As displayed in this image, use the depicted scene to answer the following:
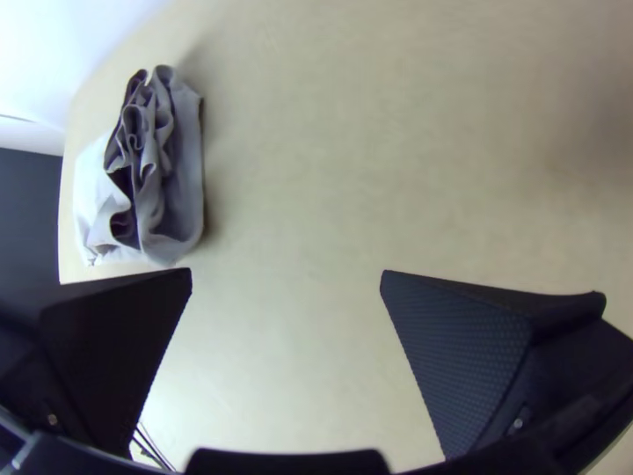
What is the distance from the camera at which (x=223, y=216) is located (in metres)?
0.254

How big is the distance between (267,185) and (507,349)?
20.6 centimetres

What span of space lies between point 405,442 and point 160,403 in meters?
0.325

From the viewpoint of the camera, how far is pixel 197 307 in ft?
0.906

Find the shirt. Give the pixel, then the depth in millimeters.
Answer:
(170,177), 268 millimeters

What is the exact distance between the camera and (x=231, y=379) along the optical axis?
258 millimetres

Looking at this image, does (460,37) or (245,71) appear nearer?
(460,37)

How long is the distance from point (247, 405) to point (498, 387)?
10.10 inches

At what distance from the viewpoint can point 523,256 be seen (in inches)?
5.74

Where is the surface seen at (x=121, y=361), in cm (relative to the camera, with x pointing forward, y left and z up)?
(6.0, 4.8, -3.4)

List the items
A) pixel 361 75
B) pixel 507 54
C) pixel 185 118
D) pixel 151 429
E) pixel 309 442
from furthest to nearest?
pixel 151 429 → pixel 185 118 → pixel 309 442 → pixel 361 75 → pixel 507 54

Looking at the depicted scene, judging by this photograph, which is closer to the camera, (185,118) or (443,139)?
(443,139)

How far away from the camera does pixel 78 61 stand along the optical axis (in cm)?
41.8

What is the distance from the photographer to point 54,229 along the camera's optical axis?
116.4 centimetres

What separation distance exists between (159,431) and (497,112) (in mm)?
545

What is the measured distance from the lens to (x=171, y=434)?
327 millimetres

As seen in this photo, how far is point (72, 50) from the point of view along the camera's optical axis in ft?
1.227

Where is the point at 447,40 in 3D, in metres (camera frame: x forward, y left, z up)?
(0.156, -0.091, 0.126)
